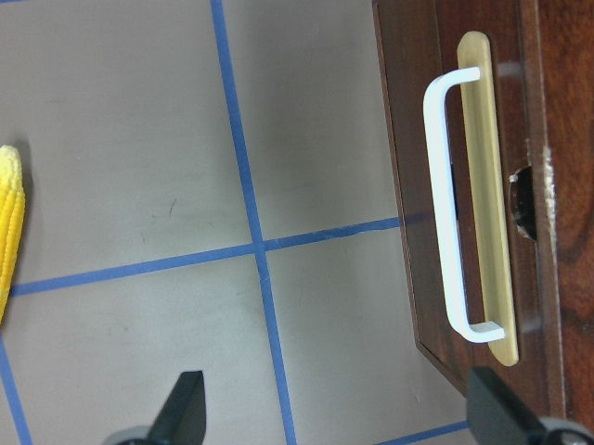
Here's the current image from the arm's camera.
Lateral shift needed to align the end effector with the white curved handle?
right by 4.1 inches
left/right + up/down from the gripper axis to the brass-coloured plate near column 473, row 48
right by 3.4 inches, up by 5.8 inches
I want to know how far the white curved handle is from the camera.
10.6 inches
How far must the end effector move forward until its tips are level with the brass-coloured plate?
4.0 inches
